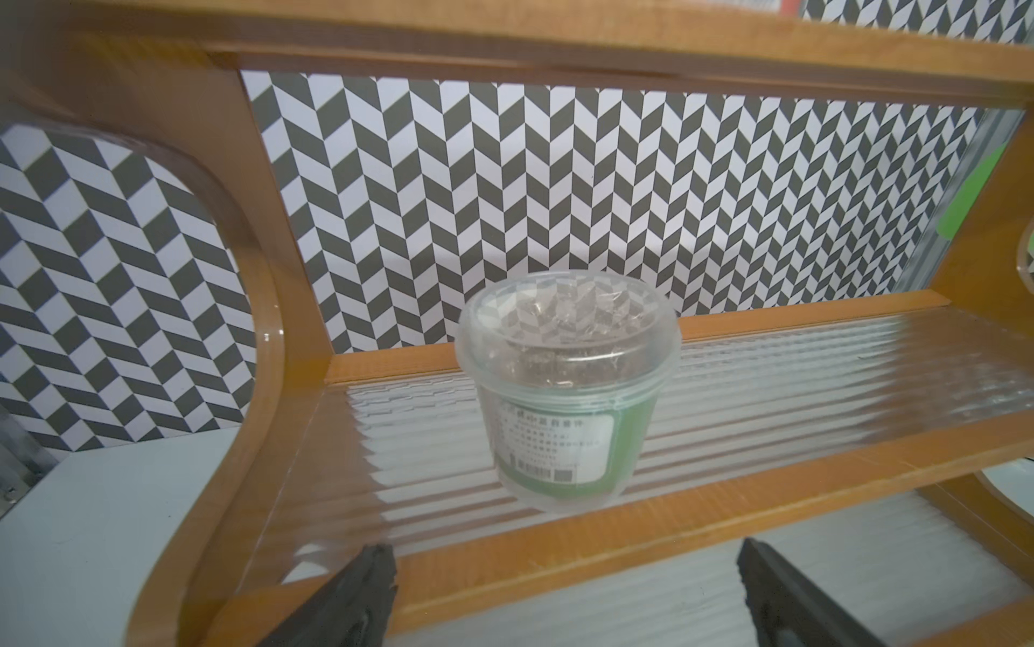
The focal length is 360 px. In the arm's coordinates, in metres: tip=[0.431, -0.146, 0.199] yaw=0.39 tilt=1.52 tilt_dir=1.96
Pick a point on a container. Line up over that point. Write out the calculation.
Container: pixel (565, 403)
Going straight down, the gripper lands at: (549, 600)
Offset right in the picture ≈ 0.004 m
Offset up in the picture ≈ 0.023 m
Picture right, in the arm's axes = (cos(yaw), sin(yaw)) = (cos(0.39), sin(0.39)) = (0.925, 0.380)
Picture up, in the arm's axes = (-sin(yaw), cos(yaw)) = (-0.380, 0.925)
Move = offset right × picture right + offset up × picture up = 0.004 × (0.925, 0.380) + 0.023 × (-0.380, 0.925) = (-0.005, 0.023) m
Target = tip + move = (0.431, -0.146) + (-0.005, 0.023) = (0.426, -0.123) m
Distance to move = √((-0.005)² + 0.023²) = 0.024 m
Lined up before the move (within 0.02 m)? 0.024 ≥ 0.02, so no
